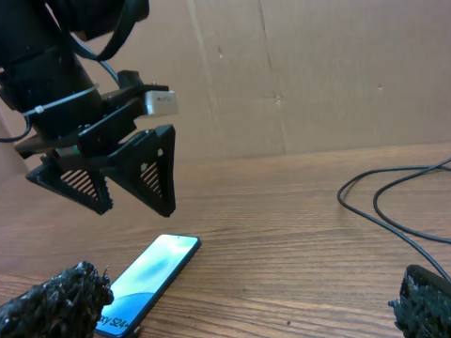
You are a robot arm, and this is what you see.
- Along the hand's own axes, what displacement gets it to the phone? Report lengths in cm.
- 13.5 centimeters left, 20.9 centimeters down, 20.8 centimeters forward.
